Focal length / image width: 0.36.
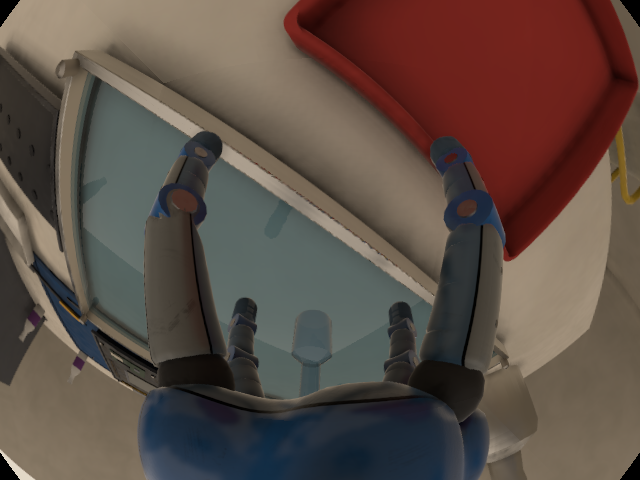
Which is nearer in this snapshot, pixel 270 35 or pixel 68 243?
pixel 270 35

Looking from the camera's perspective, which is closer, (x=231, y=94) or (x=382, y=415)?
(x=382, y=415)

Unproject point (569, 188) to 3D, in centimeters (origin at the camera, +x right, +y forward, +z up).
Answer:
(25.8, 13.4, 5.3)

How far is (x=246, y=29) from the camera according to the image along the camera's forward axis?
120mm

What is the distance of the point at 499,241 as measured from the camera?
0.168 feet

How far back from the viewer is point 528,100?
127mm

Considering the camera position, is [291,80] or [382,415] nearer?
[382,415]

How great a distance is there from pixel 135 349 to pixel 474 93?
72.3cm

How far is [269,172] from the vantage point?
0.149 metres

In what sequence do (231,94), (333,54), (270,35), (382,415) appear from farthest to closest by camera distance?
(231,94) → (270,35) → (333,54) → (382,415)

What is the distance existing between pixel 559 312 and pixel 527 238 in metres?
0.470

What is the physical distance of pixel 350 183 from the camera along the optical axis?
196 mm

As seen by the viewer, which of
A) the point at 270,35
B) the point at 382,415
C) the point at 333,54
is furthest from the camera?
the point at 270,35

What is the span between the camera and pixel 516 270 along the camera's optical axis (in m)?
0.252

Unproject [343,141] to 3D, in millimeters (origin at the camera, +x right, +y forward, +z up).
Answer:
(19, 175, 80)

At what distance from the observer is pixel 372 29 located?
117mm

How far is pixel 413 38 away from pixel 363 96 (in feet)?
0.223

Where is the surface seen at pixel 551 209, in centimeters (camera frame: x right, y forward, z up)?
(23.6, 15.0, 3.1)

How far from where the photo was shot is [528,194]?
0.181 meters

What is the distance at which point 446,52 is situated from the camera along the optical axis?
120mm

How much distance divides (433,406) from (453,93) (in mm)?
205

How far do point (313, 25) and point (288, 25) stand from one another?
0.044 m

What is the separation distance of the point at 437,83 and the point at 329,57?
0.320 ft
